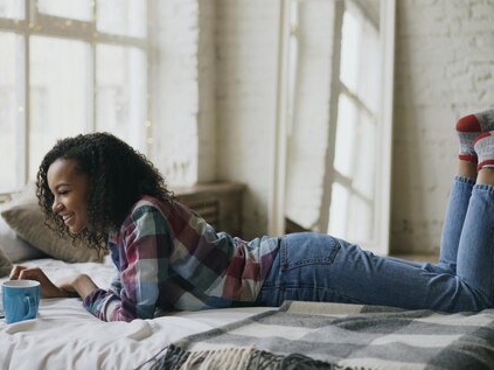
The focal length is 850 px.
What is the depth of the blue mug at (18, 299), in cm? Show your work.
Edges: (18, 280), (18, 322)
True size ≈ 11.2 cm
Apparent size = 322 - 280 = 42 px
Distance = focal length * true size / apparent size = 850 * 11.2 / 42 = 226.7 cm
